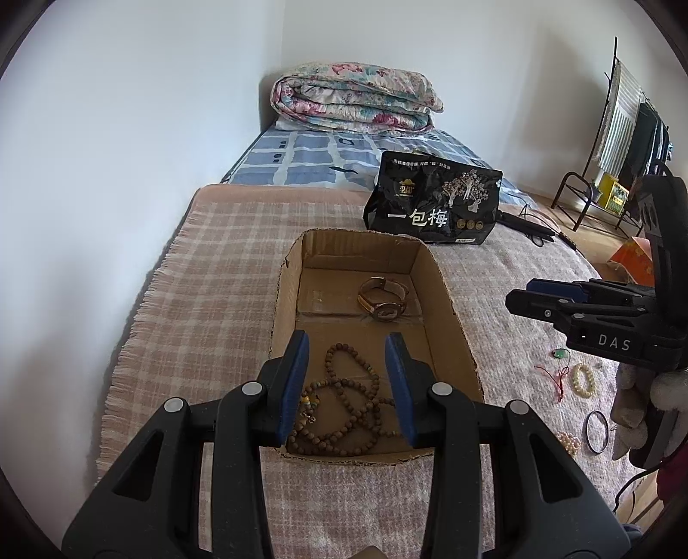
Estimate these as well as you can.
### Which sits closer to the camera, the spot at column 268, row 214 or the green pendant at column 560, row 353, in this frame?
The green pendant at column 560, row 353.

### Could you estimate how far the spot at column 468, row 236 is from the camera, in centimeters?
44 cm.

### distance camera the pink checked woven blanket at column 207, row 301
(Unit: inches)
12 in.

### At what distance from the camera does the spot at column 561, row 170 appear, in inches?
63 in.

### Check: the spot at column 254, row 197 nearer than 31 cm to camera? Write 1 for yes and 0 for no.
0

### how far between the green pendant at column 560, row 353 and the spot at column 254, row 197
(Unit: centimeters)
61 cm.

